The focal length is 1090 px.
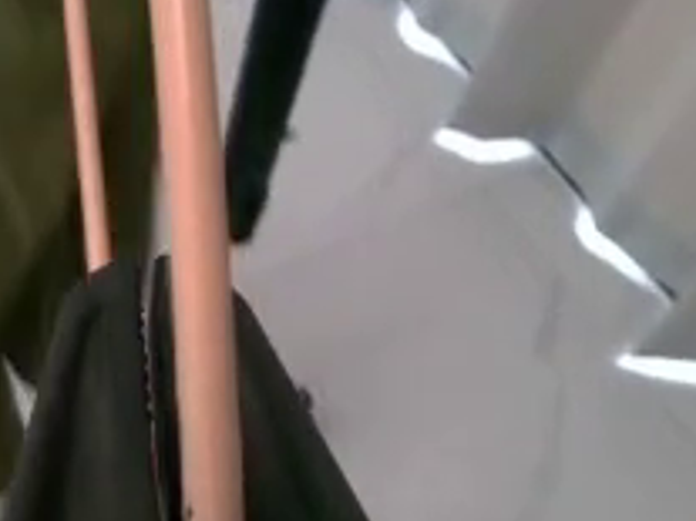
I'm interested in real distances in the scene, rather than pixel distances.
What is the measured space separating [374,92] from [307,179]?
0.200 meters

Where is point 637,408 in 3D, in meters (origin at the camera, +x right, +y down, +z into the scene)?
(0.342, 0.185, 1.460)

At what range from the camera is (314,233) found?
1506mm

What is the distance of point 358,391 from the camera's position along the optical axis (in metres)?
1.383

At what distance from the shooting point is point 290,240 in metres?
1.489

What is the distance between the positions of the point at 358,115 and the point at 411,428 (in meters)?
0.497

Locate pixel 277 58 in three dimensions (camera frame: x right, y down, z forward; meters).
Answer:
(-0.051, -0.137, 0.756)

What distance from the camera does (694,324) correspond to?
4.640 ft

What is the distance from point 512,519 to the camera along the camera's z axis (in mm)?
1333

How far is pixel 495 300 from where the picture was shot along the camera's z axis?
150.9cm

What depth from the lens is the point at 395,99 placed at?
1.672 m

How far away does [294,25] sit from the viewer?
733mm

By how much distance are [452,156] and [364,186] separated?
0.470 ft

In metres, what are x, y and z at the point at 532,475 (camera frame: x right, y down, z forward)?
(0.210, 0.258, 1.375)

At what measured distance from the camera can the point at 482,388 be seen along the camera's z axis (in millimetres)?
1427

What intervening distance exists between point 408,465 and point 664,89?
53.6 centimetres

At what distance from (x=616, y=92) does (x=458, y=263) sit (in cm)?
28.3

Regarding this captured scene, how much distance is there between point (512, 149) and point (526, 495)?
1.699ft
